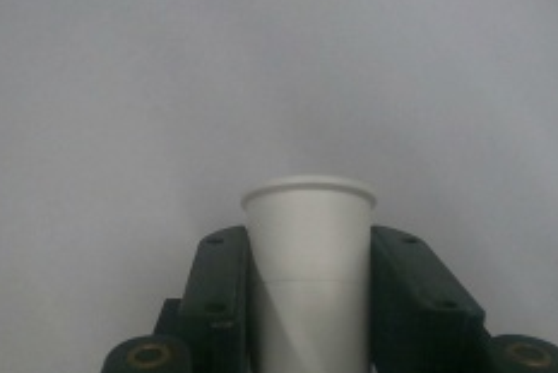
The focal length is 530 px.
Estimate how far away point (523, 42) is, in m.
0.138
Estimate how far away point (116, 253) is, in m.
0.114
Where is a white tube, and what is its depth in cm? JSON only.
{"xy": [309, 309], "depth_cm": 7.6}
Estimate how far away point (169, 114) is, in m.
0.124
